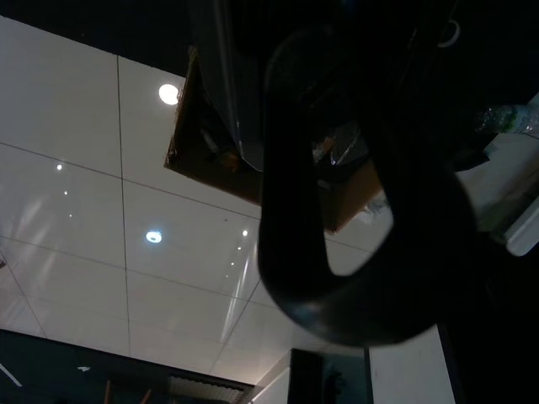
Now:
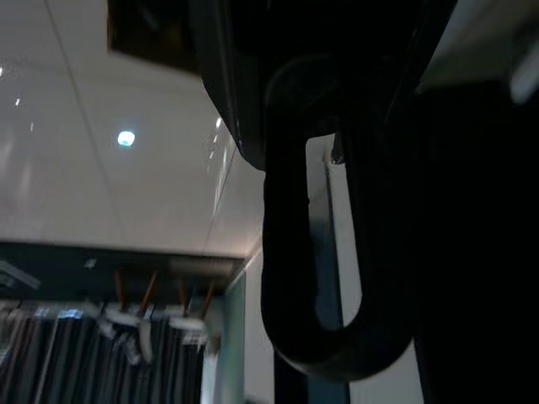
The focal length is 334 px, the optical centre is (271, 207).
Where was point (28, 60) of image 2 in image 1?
[86, 162]
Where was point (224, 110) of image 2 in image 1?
on the gripper
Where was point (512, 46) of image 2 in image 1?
out of view
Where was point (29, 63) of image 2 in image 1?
[86, 165]
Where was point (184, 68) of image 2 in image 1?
[234, 189]
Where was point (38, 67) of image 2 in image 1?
[93, 170]
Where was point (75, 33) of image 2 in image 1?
[136, 144]
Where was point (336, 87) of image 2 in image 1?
on the gripper
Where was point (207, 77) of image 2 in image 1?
on the gripper
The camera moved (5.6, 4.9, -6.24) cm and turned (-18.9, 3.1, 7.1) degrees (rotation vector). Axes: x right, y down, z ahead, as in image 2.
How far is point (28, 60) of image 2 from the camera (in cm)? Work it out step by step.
In image 1: (86, 162)
Lens distortion: too large to triangulate
Depth by eye ≈ 86.8 cm
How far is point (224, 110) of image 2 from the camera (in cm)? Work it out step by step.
In image 1: it moves with the camera, so can't triangulate
Depth by eye ≈ 6.5 cm
